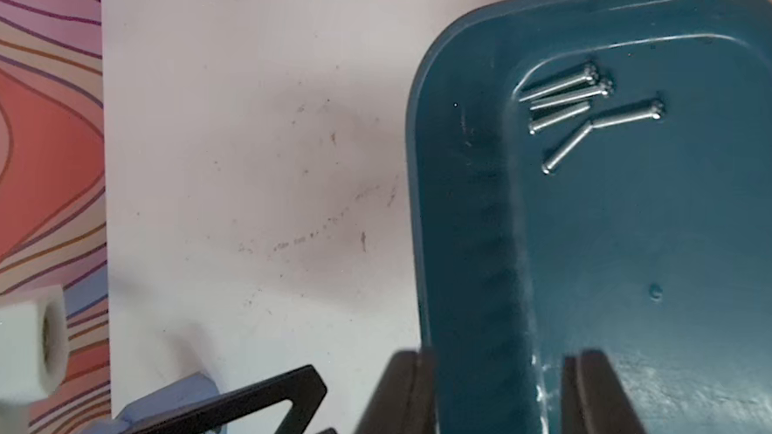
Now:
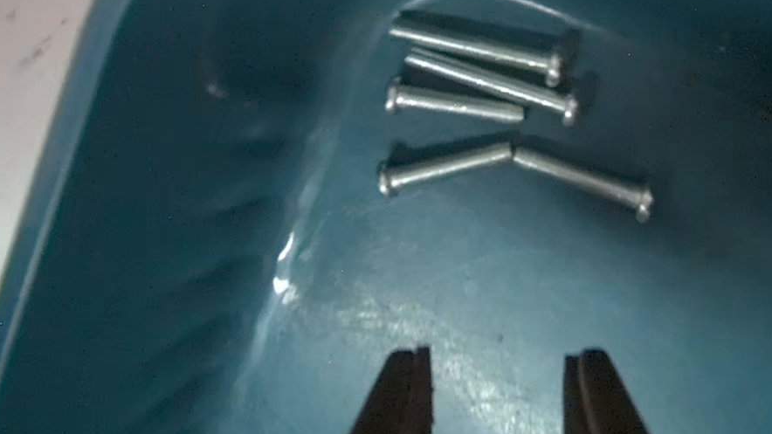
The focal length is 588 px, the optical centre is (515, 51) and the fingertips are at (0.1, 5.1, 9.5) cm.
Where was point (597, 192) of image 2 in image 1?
[634, 121]
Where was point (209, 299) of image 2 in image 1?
[495, 258]
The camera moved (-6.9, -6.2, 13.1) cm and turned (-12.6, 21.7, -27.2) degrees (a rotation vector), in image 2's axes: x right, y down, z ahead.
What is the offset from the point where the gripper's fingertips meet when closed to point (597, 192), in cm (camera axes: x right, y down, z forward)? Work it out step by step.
In image 1: (634, 121)
Lens distortion: small
With the camera's turn undone = (634, 121) rotated by (12.6, -21.7, 27.2) degrees = (401, -12)
Parallax in y = -12 - 192 = -204 px
Pixels from centre = -12 - 51 = -63 px
Depth = (focal length * move down - pixels from centre * move ahead) / parallax = (588 * (-6.2) - (-63) * 13.1) / (-204) = (-3645.6 - (-825.3)) / (-204) = -2820.3 / (-204) = 13.8 cm
Right of the camera ~ 1.9 cm
Down from the camera ~ 3.1 cm
From the fingertips = (right, down, depth) - fingertips = (1.9, 3.1, 13.8) - (0.1, 5.1, 9.5) = (1.8, -2.0, 4.3) cm
Between the fingers? no
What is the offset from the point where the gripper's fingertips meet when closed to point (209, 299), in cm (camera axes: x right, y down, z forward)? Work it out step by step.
In image 1: (495, 258)
Lens distortion: small
With the camera's turn undone = (495, 258) rotated by (12.6, -21.7, 27.2) degrees = (200, 51)
Parallax in y = 51 - 299 = -248 px
Pixels from centre = 51 - 51 = 0 px
Depth = (focal length * move down - pixels from centre * move ahead) / parallax = (588 * (-6.2) - 0 * 13.1) / (-248) = (-3645.6 - 0) / (-248) = -3645.6 / (-248) = 14.7 cm
Right of the camera ~ -7.7 cm
Down from the camera ~ 5.8 cm
From the fingertips = (right, down, depth) - fingertips = (-7.7, 5.8, 14.7) - (0.1, 5.1, 9.5) = (-7.8, 0.7, 5.2) cm
Between the fingers? no
